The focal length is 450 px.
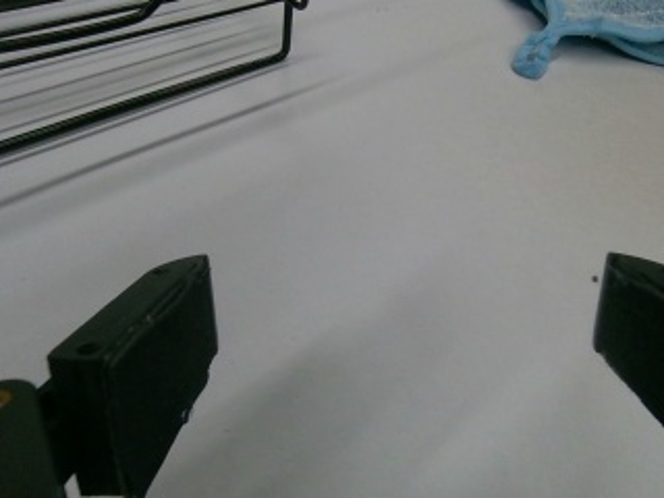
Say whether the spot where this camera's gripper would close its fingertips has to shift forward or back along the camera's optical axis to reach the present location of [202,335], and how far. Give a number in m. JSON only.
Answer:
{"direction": "back", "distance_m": 0.025}

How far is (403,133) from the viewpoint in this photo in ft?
0.697

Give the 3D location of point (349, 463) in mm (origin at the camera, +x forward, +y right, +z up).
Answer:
(125, 5, -60)

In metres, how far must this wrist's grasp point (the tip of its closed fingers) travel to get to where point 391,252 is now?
0.058

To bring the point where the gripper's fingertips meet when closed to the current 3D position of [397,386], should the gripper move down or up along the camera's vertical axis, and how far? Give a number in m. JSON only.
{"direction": "down", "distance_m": 0.035}

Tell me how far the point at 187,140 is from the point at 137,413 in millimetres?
151

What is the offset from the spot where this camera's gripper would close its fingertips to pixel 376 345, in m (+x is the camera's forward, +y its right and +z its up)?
(0.034, -0.001, -0.024)

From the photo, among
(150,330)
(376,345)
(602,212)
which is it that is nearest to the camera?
(150,330)

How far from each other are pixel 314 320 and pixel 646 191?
171mm

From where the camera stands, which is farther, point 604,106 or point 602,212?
point 604,106

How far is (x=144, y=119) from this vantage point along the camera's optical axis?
0.659 feet

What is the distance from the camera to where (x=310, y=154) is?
7.76 inches

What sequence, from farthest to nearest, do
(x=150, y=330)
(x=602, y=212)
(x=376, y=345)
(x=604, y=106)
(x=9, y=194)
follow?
(x=604, y=106)
(x=602, y=212)
(x=9, y=194)
(x=376, y=345)
(x=150, y=330)

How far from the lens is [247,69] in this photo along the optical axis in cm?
23.0

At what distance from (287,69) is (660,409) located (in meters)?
0.216

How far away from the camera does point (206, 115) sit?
207mm

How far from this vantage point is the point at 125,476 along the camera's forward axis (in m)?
0.065

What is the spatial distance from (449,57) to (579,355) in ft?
0.607

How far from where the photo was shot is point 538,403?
0.455 ft

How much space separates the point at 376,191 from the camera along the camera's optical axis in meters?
0.188

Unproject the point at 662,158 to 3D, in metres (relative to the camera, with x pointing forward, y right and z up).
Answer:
(0.220, 0.170, 0.046)

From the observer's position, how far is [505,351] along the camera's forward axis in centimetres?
14.9

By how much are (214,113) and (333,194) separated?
0.232 ft

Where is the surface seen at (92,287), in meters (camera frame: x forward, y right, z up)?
(0.150, -0.078, -0.012)

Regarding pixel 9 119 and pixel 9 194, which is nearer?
pixel 9 194

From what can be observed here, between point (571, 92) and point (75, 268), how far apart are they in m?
0.260

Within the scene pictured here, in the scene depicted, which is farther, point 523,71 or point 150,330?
point 523,71
